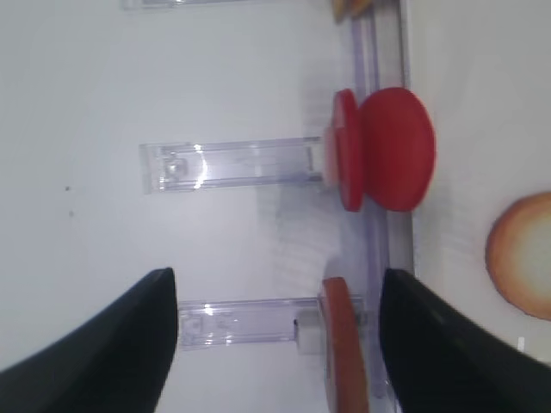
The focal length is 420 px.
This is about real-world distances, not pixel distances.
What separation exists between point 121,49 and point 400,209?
236 mm

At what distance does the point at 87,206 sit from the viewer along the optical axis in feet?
1.09

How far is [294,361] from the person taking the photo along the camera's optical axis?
34.3 centimetres

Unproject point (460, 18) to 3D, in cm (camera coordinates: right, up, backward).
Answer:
(13.7, 12.6, -31.8)

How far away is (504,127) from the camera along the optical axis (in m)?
0.32

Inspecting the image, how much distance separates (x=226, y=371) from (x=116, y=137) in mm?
207

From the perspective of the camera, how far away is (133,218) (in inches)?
13.15

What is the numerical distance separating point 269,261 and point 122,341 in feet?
0.84

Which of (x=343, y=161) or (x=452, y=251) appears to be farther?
(x=452, y=251)

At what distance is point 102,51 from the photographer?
0.32 m

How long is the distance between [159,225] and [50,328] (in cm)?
12.3

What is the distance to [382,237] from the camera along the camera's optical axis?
13.17 inches

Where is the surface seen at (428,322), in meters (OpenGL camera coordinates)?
(0.031, -0.028, -0.087)

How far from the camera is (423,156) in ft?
0.81

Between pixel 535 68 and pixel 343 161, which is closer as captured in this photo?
pixel 343 161

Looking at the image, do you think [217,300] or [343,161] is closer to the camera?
[343,161]

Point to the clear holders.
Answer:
(231, 164)

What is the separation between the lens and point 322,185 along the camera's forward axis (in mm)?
331
